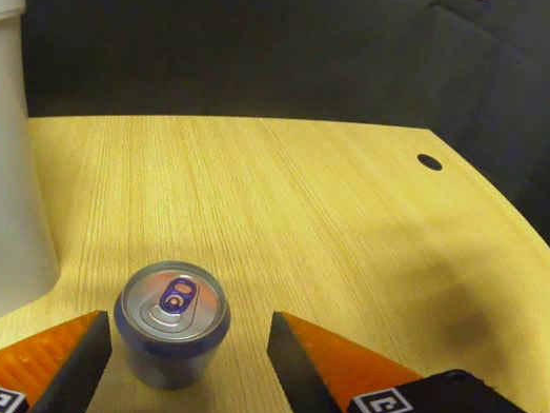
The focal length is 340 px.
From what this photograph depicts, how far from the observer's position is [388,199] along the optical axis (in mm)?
493

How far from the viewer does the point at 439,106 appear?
0.688 m

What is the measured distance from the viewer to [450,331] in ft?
1.089

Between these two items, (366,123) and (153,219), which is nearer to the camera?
(153,219)

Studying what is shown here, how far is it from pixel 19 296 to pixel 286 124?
1.663ft

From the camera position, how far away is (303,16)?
0.424 metres

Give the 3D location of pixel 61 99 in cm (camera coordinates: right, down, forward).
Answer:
(-31.6, -18.4, 40.8)

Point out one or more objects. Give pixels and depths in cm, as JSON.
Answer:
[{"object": "silver pop can", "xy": [172, 321], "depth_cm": 15.0}, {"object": "wooden desktop", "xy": [314, 216], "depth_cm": 42.5}]

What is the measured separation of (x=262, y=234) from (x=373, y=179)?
0.240m

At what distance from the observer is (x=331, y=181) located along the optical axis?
0.491 meters

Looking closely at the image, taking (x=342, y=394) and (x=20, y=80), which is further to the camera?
(x=20, y=80)

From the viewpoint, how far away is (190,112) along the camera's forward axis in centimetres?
52.0

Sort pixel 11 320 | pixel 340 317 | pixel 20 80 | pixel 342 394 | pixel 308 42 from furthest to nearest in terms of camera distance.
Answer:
pixel 308 42 → pixel 340 317 → pixel 11 320 → pixel 20 80 → pixel 342 394

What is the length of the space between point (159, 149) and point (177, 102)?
0.105m

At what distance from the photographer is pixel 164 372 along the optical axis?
0.170m

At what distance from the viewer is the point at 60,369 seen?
84 millimetres

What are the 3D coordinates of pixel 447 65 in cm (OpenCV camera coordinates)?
(38.5, -31.0, 58.6)

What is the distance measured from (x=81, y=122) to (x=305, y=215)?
14.72 inches
